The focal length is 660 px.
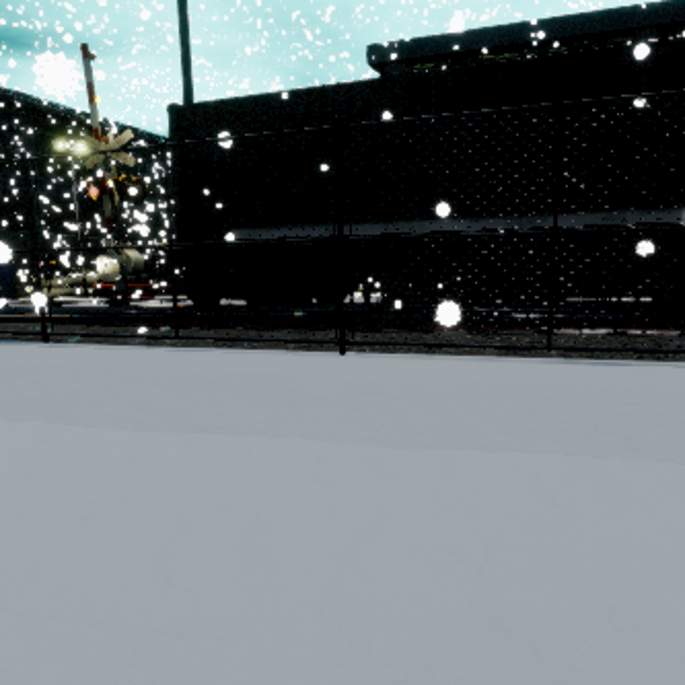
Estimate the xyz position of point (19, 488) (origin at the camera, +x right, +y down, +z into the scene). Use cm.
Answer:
(-82, 39, 171)

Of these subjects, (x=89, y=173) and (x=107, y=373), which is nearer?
(x=107, y=373)

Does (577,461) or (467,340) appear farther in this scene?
(467,340)

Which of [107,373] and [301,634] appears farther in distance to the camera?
[107,373]

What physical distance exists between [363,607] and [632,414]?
302 cm

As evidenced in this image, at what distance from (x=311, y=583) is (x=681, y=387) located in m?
3.72

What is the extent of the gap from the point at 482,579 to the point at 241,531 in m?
0.53

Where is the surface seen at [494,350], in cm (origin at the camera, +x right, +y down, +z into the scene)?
(151, 12, 641)

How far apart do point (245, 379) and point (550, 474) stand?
344 centimetres

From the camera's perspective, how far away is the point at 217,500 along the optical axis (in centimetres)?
157

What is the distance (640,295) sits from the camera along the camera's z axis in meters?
15.9

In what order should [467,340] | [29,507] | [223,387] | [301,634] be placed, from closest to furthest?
[301,634]
[29,507]
[223,387]
[467,340]

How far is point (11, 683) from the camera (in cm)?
85

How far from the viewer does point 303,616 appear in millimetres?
1001

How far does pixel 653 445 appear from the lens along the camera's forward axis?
3.26 meters

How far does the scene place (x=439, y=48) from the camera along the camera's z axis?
28.6 metres

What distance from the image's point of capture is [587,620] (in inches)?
37.2

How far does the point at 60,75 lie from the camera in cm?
272

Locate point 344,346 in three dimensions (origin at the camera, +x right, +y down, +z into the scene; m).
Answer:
(0.04, 0.09, 6.75)

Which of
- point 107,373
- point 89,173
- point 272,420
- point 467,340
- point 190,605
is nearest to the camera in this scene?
point 190,605

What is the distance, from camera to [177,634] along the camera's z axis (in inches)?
37.0

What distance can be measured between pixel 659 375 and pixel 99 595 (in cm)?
469

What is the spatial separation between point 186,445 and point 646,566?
1.48 metres
